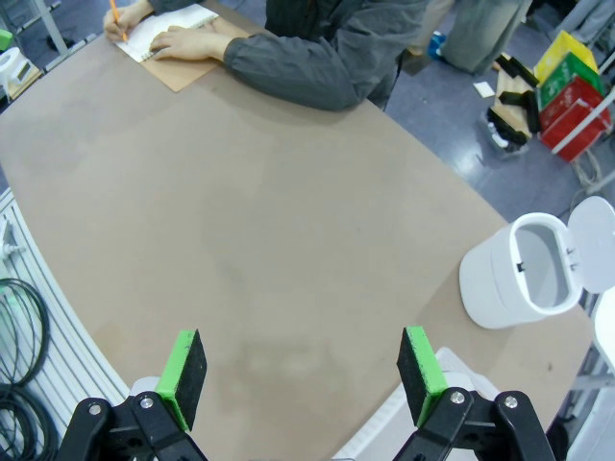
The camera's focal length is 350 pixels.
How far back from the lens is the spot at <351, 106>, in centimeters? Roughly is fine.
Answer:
57 cm.
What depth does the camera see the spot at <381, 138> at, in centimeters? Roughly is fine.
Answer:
56 cm.
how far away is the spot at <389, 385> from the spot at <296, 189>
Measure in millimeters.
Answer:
308 mm.
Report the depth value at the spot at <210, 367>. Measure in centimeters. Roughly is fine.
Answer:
42 cm.
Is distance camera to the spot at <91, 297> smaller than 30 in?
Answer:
Yes.
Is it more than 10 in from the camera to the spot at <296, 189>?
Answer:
Yes.
